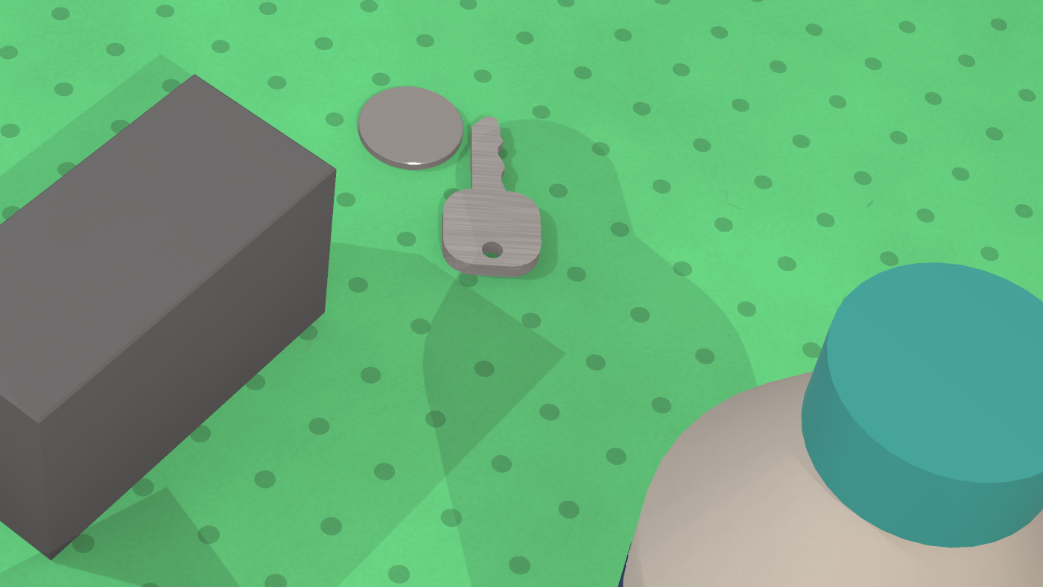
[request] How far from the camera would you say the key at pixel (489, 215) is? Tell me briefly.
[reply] 423 millimeters from the camera.
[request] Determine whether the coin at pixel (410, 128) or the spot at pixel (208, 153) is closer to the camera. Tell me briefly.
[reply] The spot at pixel (208, 153) is nearer.
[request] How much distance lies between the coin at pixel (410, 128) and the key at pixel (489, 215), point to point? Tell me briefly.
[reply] My estimate is 27 millimeters.
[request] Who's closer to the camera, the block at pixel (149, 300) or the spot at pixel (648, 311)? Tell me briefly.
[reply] Closer: the block at pixel (149, 300)
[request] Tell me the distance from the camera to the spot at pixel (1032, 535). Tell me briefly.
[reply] Its depth is about 253 millimeters.
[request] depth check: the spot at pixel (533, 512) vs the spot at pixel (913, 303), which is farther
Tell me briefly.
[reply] The spot at pixel (533, 512) is deeper.
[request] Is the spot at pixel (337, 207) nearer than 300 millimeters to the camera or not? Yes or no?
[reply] no
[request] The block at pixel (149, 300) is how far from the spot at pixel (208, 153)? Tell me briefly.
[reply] Estimated: 33 millimeters.
